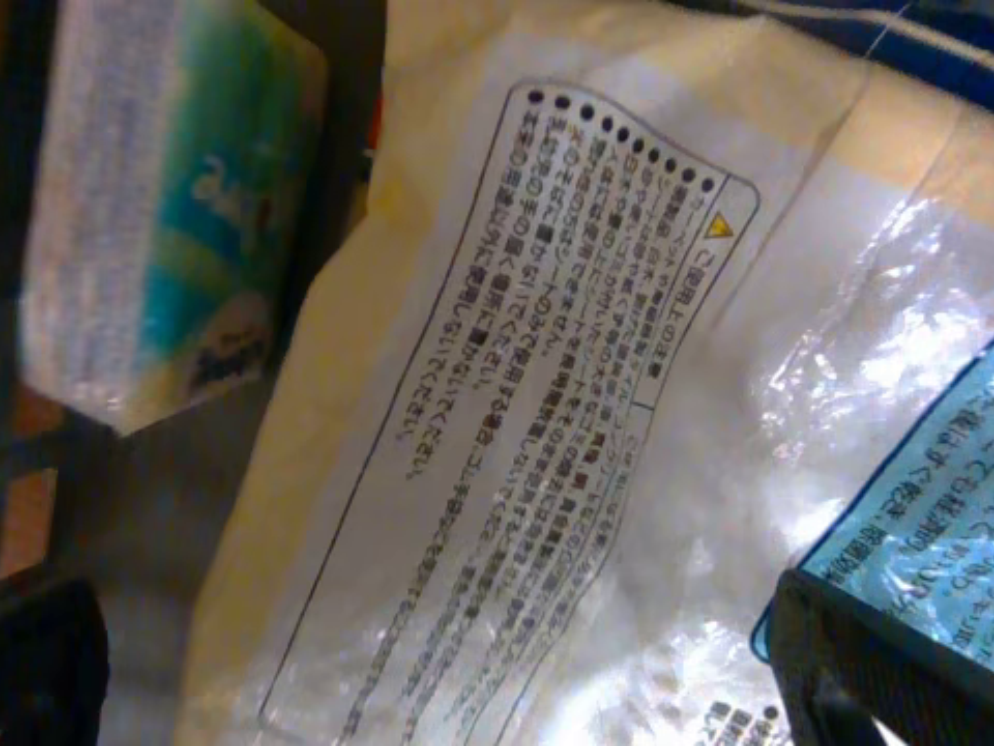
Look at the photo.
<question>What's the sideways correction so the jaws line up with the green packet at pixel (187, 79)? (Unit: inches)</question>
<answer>left by 1.5</answer>
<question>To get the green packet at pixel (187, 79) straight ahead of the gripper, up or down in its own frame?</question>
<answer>up</answer>
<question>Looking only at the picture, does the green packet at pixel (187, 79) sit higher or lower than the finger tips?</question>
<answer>higher</answer>
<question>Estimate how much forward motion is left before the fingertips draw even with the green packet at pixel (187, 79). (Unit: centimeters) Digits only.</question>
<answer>4.2</answer>
